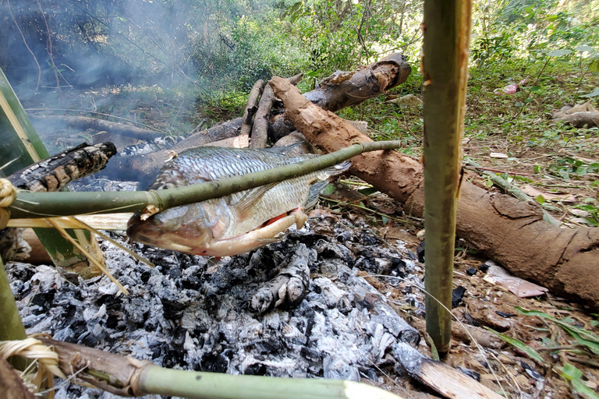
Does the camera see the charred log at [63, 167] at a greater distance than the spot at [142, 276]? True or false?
False
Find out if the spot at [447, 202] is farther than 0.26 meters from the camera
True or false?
True
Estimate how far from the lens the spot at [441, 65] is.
Roughly 37.9 centimeters
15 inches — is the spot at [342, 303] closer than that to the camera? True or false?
False
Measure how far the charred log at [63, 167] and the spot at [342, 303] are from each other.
Roughly 54.7 centimeters
